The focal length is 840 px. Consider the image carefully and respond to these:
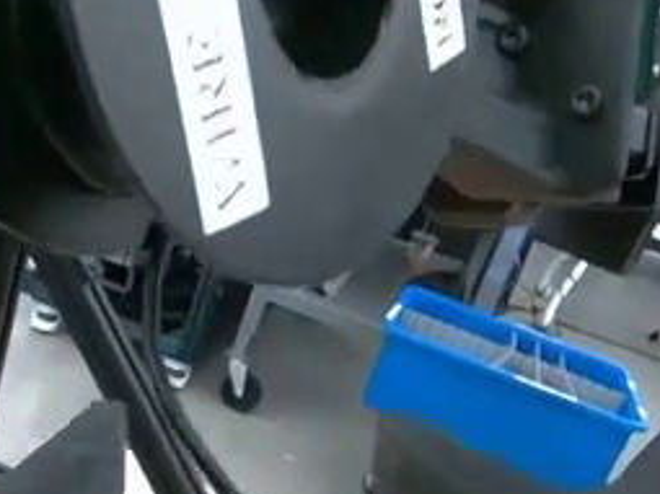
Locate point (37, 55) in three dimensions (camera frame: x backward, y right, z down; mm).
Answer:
(-73, -26, -17)

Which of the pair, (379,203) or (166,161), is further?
(379,203)

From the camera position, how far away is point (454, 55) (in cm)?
10.7

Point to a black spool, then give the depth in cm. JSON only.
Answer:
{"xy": [125, 37], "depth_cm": 6.4}

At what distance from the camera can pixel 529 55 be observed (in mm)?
164

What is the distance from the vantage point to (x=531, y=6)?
16.3 cm

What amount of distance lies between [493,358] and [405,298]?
0.872ft

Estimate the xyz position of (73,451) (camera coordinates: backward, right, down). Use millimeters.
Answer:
(-83, -27, 21)

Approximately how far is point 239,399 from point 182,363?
0.656 feet

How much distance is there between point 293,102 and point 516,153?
0.288ft

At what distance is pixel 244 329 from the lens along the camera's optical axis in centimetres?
243.6

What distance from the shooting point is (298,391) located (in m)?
2.672

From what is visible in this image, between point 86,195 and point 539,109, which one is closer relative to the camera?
point 86,195

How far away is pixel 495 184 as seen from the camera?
0.559ft

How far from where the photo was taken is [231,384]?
2.419 meters

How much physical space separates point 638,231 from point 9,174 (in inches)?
8.78

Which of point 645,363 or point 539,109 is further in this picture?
point 645,363

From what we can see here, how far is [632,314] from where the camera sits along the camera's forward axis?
4.611 meters
